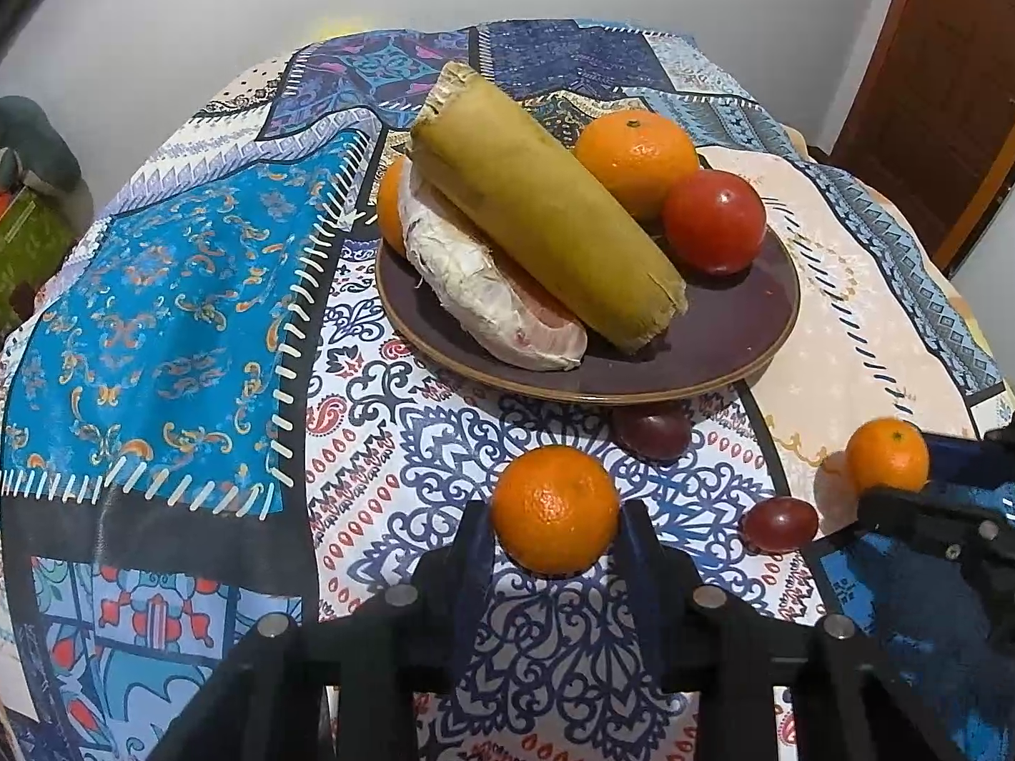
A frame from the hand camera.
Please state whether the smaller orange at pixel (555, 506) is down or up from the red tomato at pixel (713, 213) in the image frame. down
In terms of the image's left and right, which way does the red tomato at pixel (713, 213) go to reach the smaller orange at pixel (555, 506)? left
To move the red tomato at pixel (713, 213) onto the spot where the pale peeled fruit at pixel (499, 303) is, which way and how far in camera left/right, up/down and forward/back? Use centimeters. left: 8.4cm, then down: 4.9cm, then back: 3.2cm
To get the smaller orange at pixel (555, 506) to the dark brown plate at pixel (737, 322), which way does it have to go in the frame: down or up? up
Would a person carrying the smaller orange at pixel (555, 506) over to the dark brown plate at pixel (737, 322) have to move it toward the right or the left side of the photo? right
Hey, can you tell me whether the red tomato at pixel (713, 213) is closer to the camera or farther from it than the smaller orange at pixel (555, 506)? farther
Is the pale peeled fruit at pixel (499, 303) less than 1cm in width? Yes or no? no
